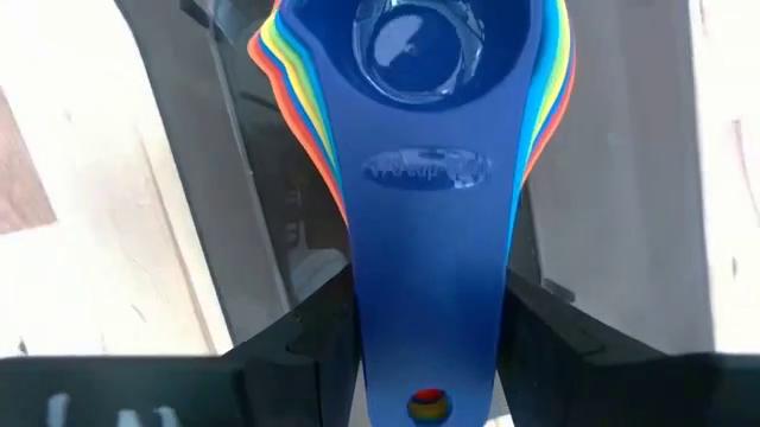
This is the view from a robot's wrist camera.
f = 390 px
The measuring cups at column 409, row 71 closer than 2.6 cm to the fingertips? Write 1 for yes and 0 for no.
0
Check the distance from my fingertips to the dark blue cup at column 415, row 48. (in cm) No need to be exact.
6 cm
